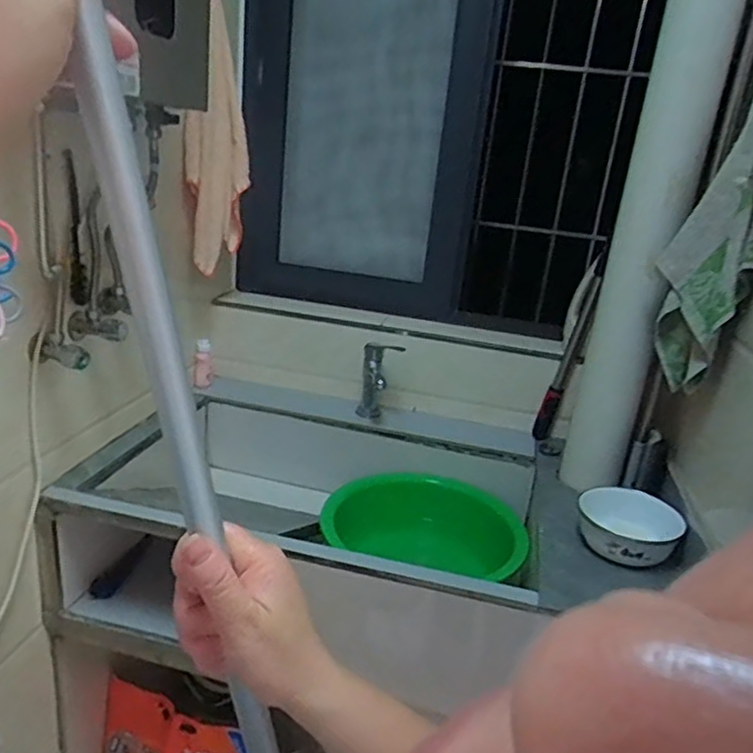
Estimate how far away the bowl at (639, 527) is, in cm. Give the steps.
Edges: (579, 527), (687, 527)
Actual size ≈ 17.6 cm
Size in pixels = 687 − 579 = 108 px
Focal length ≈ 650 px
Depth = focal length × actual size ÷ size in pixels = 650 × 17.6 ÷ 108 = 105.9 cm
